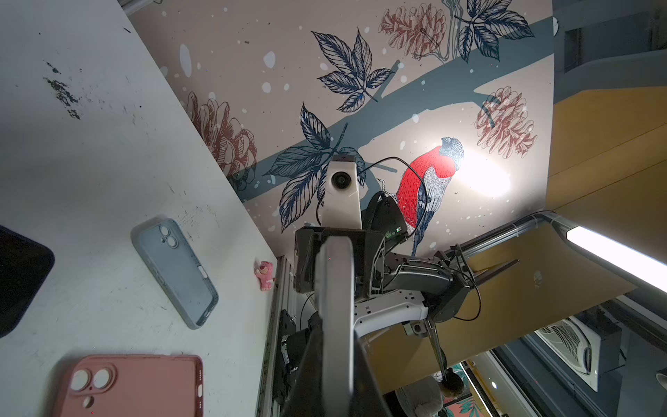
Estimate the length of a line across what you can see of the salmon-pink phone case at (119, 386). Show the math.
Real size ~ 14.8 cm
Edge pixels: (60, 386), (202, 386)
Size in pixels = 202 - 60 = 142 px
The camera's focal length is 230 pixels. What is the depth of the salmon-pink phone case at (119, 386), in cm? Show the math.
Depth = focal length * real size / size in pixels = 230 * 14.8 / 142 = 24.0 cm
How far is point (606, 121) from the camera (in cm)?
107.7
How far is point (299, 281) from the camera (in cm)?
22.9
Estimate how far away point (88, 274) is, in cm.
23.6
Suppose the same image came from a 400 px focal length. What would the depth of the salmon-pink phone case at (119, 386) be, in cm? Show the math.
Depth = focal length * real size / size in pixels = 400 * 14.8 / 142 = 41.7 cm
